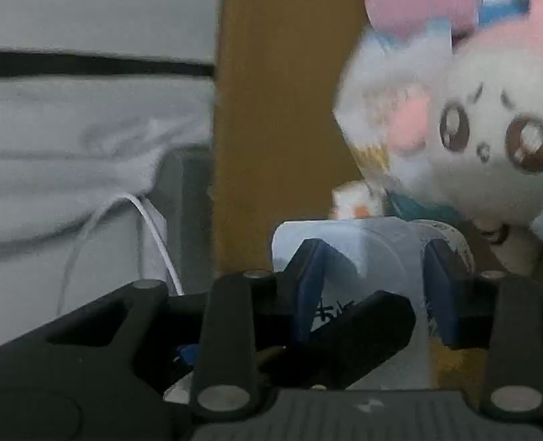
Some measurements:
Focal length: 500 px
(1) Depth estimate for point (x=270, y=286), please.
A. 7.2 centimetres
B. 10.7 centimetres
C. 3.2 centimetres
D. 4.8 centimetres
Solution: B. 10.7 centimetres
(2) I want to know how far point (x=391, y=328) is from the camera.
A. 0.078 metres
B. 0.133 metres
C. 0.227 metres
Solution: B. 0.133 metres
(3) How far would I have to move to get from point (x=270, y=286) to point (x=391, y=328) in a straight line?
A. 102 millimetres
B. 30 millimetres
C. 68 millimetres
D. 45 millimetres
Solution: D. 45 millimetres
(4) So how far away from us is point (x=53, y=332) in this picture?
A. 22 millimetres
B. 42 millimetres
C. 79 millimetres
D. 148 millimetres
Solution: C. 79 millimetres
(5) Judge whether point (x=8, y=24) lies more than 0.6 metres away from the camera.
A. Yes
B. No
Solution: A. Yes
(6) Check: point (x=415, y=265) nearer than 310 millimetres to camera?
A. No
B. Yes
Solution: B. Yes
